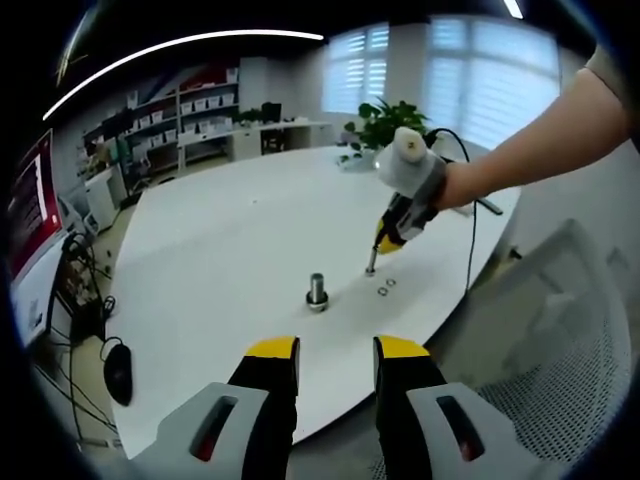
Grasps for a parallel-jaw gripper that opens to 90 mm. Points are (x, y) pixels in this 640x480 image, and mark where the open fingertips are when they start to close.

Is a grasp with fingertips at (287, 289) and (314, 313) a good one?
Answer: No

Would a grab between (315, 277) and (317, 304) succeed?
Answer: Yes

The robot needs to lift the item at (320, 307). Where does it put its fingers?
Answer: [[304, 279], [329, 303]]

